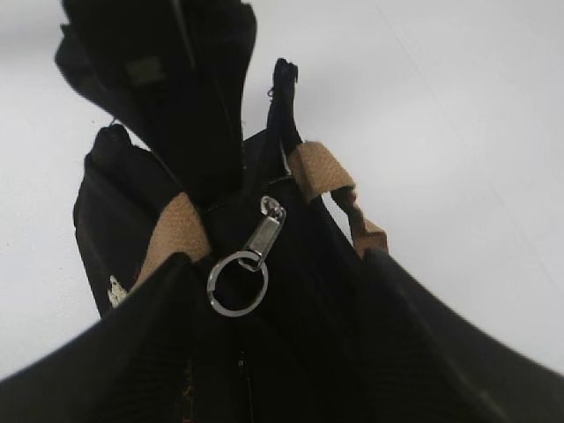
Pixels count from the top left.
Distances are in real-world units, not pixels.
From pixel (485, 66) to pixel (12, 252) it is 44 cm.
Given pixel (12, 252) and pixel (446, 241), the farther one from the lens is pixel (446, 241).
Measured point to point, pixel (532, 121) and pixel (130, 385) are 44 cm apart.
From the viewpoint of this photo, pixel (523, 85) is 42 cm away.
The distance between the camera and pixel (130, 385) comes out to 7 cm.
